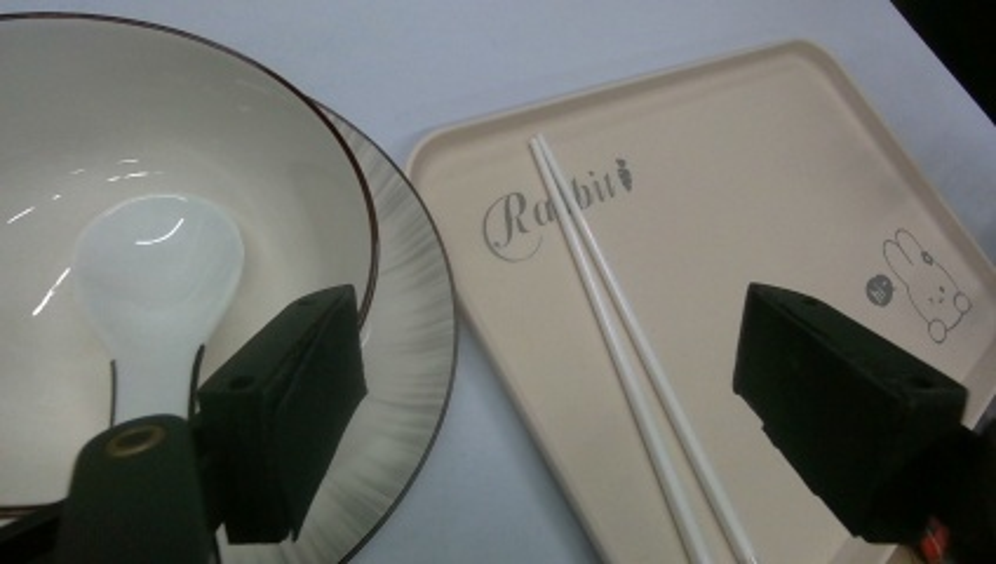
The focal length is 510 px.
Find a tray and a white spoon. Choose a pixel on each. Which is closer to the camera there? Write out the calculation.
Tray: at (752, 151), depth ≈ 32.4 cm
White spoon: at (151, 278), depth ≈ 17.2 cm
Depths: 17.2 < 32.4
Closer: white spoon
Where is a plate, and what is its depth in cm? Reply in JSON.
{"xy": [412, 353], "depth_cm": 17.7}
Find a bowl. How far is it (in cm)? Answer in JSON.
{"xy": [177, 142], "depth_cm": 15.8}
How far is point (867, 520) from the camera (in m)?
0.067
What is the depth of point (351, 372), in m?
0.093
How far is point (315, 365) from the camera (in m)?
0.078
